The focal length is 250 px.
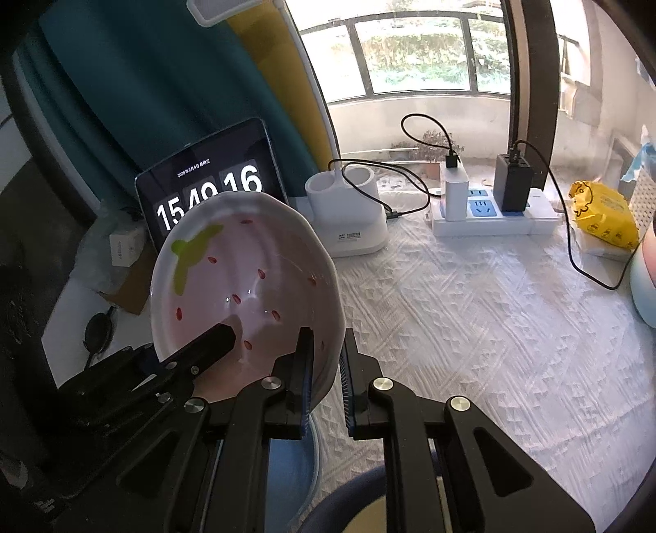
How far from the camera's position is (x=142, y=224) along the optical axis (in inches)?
13.93

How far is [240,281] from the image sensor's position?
15.4 centimetres

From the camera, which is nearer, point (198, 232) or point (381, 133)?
point (198, 232)

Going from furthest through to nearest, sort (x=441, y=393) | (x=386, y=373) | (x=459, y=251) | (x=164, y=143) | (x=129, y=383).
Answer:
(x=164, y=143)
(x=459, y=251)
(x=386, y=373)
(x=441, y=393)
(x=129, y=383)

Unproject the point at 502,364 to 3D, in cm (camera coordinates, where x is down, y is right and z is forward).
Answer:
(8.9, 16.4, 17.8)

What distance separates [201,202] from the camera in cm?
12.0

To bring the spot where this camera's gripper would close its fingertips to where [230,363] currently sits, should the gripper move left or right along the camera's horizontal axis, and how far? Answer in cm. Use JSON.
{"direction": "left", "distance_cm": 6.1}

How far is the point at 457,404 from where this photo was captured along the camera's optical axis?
6.4cm

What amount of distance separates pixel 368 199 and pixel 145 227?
14.35 inches

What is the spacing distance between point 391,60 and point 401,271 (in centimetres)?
166.7

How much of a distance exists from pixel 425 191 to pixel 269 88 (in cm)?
23.5

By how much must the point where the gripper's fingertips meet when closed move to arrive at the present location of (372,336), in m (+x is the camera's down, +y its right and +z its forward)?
(0.031, 0.045, 0.110)

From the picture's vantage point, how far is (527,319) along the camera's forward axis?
0.192 metres

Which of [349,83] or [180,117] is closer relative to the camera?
[180,117]

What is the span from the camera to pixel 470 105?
3.859ft

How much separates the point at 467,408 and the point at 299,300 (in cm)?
10.4

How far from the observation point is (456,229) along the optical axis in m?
0.274

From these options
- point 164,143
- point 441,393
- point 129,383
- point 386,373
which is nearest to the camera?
point 129,383

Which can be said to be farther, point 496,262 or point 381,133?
point 381,133

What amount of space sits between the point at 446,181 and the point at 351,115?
1541 mm

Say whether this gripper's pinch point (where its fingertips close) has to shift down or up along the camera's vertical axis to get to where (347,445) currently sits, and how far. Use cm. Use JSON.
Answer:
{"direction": "down", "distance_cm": 11.7}

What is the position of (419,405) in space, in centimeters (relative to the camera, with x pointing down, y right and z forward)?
(4.2, 2.9, 6.6)

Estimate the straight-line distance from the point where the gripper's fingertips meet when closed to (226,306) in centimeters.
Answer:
7.2

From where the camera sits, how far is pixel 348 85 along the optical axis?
1.403 metres

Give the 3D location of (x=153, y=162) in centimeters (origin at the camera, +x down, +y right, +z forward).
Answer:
(-19.4, -31.6, 35.9)

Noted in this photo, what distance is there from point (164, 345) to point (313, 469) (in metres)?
0.135

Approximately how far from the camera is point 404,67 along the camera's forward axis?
120.8 centimetres
